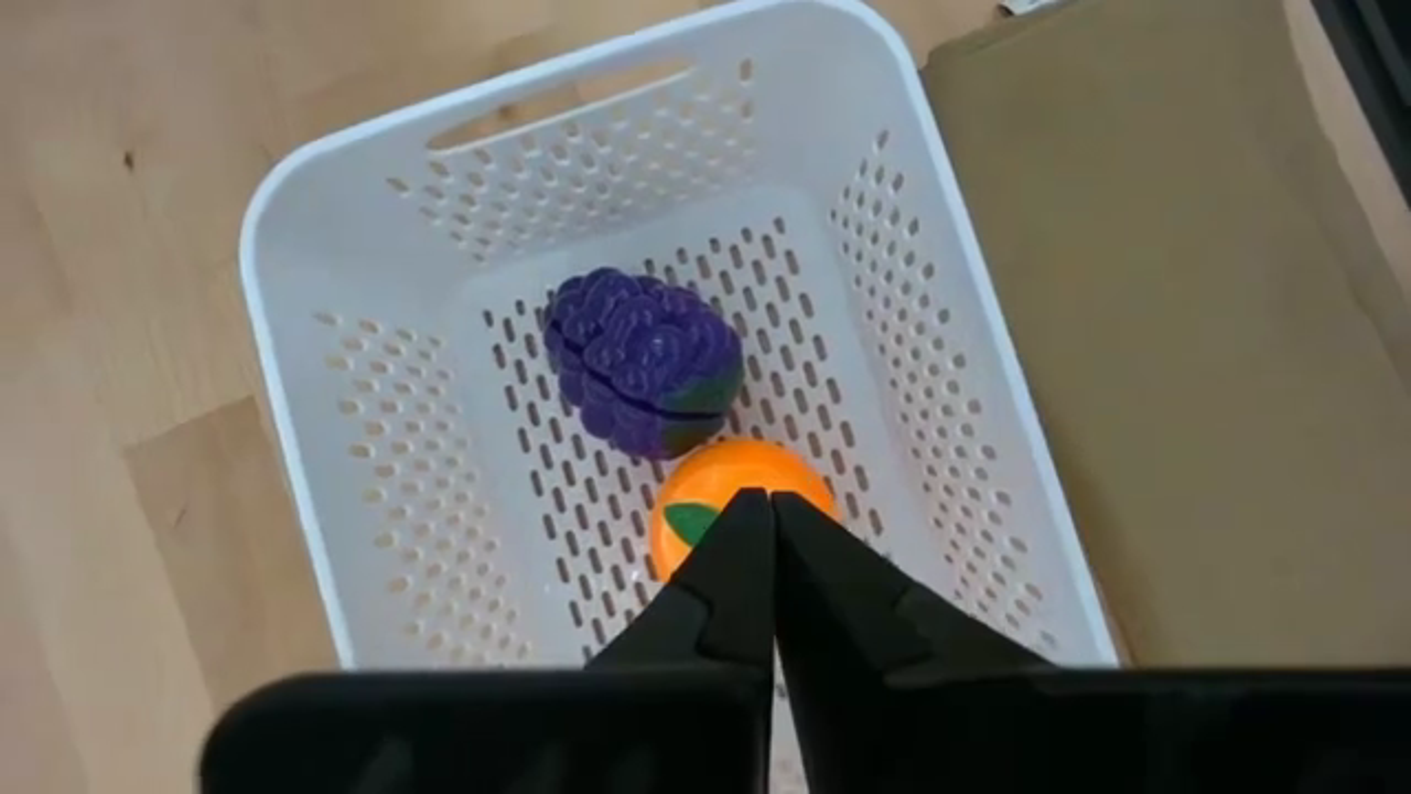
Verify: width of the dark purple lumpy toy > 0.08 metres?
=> no
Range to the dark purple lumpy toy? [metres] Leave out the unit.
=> 0.187
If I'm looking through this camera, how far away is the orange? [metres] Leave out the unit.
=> 0.185
